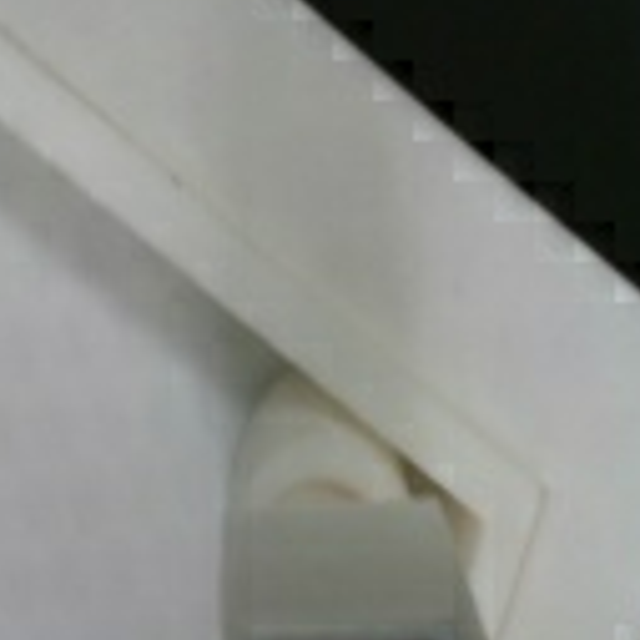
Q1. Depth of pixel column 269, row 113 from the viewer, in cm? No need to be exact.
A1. 11 centimeters

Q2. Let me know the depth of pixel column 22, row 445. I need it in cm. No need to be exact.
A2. 15 centimeters

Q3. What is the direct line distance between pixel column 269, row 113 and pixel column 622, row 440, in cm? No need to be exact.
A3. 6 centimeters

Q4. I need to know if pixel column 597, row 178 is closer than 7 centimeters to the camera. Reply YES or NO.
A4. NO

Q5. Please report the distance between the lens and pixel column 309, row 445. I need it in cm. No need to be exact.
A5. 12 centimeters

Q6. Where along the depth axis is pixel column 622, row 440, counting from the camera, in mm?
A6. 119 millimeters

